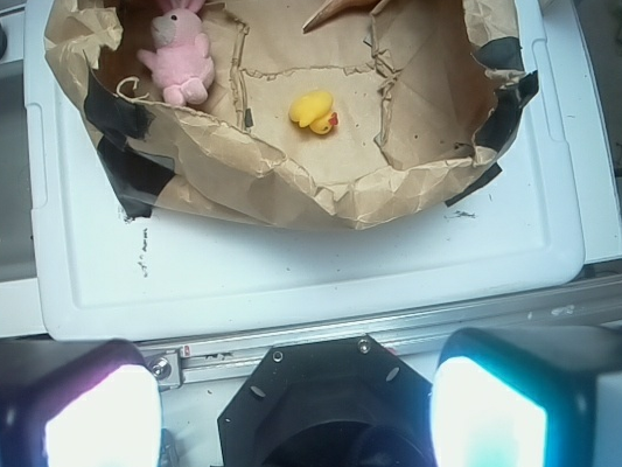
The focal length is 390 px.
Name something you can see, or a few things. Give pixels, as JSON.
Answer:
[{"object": "duck", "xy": [315, 112]}]

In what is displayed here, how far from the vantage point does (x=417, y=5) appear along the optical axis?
0.946 ft

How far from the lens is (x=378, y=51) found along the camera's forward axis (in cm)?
29.5

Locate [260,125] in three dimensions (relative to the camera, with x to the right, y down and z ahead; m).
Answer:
(-0.037, -0.081, 0.286)

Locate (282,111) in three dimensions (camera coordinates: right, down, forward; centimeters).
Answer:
(-2.1, -9.2, 28.9)

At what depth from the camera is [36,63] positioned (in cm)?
28.8

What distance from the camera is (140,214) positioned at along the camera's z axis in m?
0.28

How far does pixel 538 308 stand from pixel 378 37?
24.2 cm

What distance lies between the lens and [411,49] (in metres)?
0.29

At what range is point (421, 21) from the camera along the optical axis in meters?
0.29

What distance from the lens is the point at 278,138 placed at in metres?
0.29

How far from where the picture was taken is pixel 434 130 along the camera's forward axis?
28.4 cm
